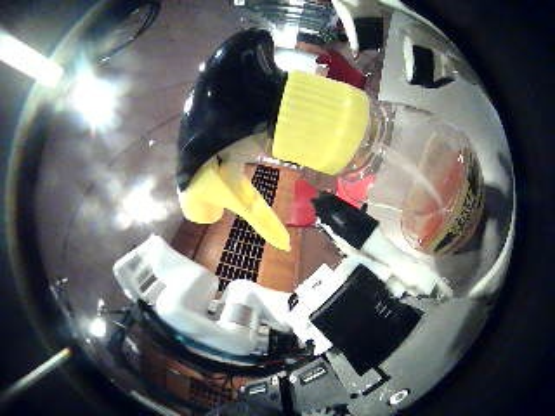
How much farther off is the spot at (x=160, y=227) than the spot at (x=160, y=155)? 0.36 m
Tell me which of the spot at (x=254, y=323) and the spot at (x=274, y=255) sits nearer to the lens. the spot at (x=254, y=323)
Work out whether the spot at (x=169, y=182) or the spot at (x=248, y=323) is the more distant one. the spot at (x=169, y=182)
